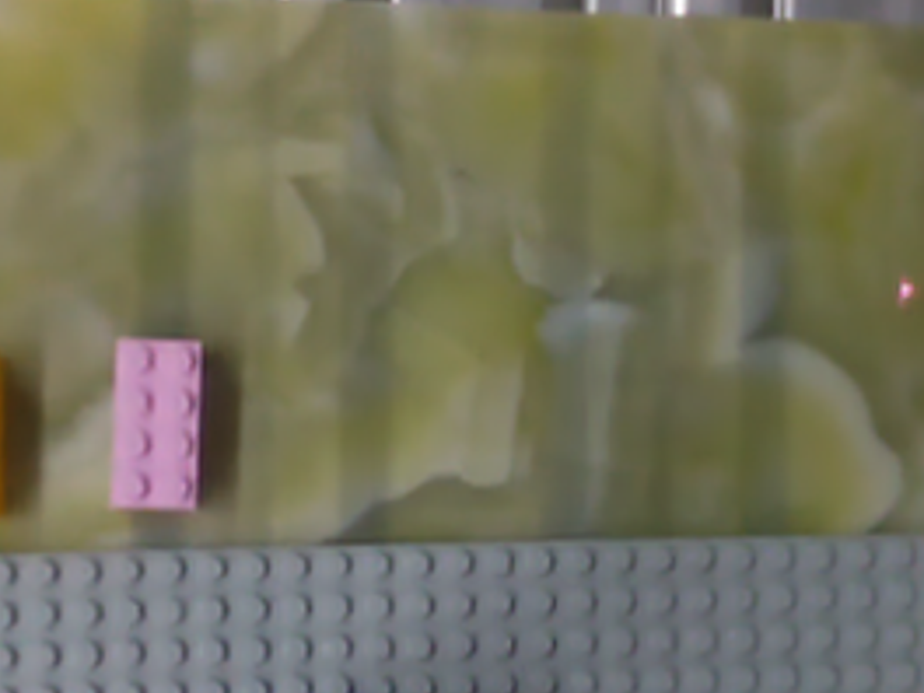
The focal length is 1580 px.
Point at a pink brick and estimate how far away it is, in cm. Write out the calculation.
Pixel: (159, 365)
Opposite edges: (154, 510), (160, 342)
Size in the image = √((160 - 154)² + (510 - 342)²) = 168 px
Actual size ≈ 3.1 cm
Distance from the camera = focal length × actual size / size in the image = 1580 × 3.1 / 168 = 29.2 cm
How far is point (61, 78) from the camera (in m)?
0.305
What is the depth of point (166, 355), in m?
0.295
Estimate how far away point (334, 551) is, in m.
0.303
